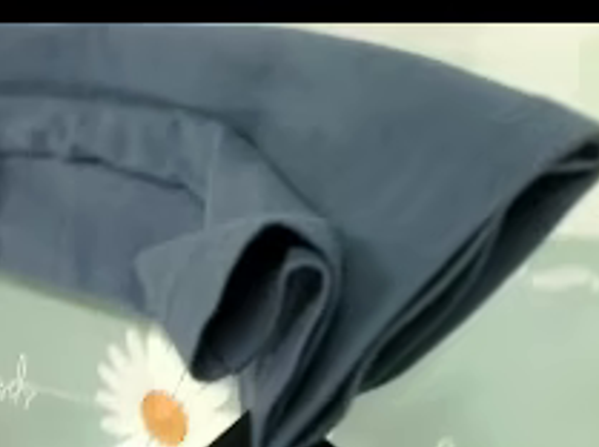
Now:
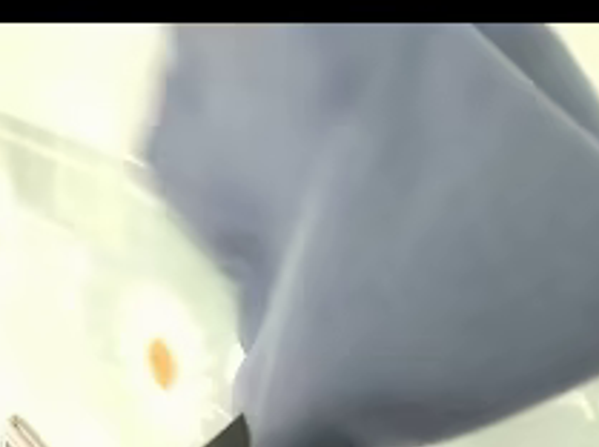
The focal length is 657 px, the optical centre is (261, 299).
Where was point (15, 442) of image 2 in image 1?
out of view
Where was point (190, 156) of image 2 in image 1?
out of view
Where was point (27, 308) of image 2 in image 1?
out of view
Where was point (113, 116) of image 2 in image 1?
out of view
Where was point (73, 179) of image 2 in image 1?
out of view
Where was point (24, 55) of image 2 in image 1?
out of view
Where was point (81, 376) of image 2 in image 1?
out of view
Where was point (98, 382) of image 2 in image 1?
out of view
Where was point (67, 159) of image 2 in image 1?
out of view
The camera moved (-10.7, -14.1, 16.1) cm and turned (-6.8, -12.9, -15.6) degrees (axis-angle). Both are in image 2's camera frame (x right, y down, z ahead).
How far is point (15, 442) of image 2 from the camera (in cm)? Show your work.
In image 1: out of view, so can't triangulate
Depth ≈ 73.7 cm
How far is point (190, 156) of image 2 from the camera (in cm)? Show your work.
In image 1: out of view, so can't triangulate
Depth ≈ 42.6 cm
